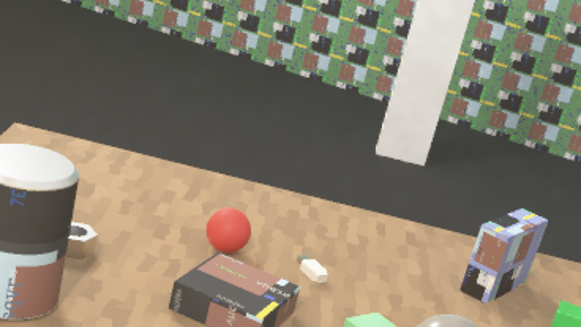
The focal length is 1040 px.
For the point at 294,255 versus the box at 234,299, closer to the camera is the box at 234,299.
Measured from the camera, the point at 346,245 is 100.0 cm away.
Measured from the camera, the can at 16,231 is 70.3 cm away.
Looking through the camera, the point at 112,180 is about 101.3 cm away.
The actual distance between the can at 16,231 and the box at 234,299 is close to 17.7 cm.
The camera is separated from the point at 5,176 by 69.4 cm.
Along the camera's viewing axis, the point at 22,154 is 73.6 cm out.
